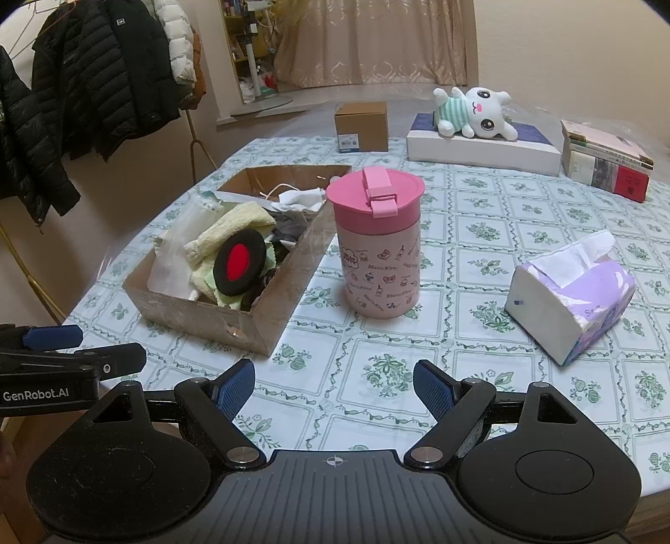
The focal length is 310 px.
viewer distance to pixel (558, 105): 100.9 cm
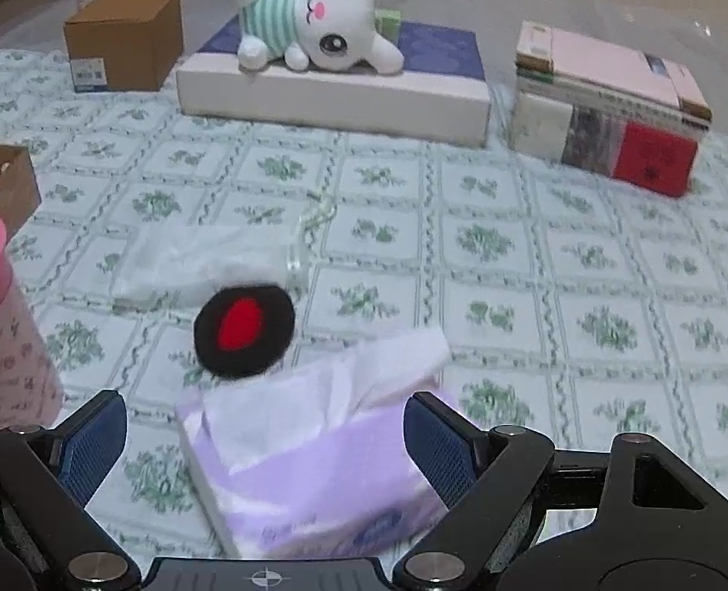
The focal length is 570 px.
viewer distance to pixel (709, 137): 74.0 cm
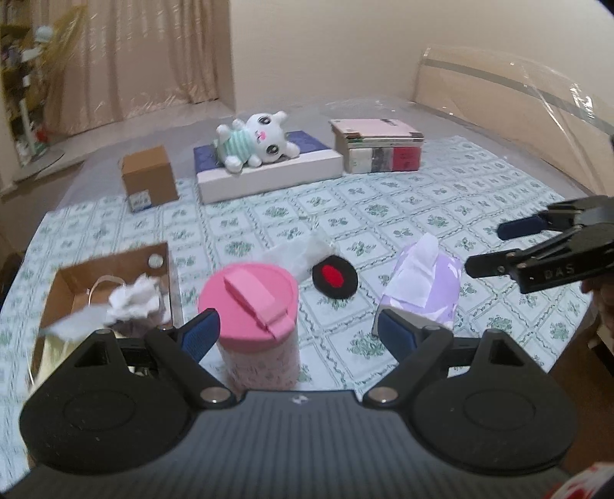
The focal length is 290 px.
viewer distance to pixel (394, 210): 59.6 cm
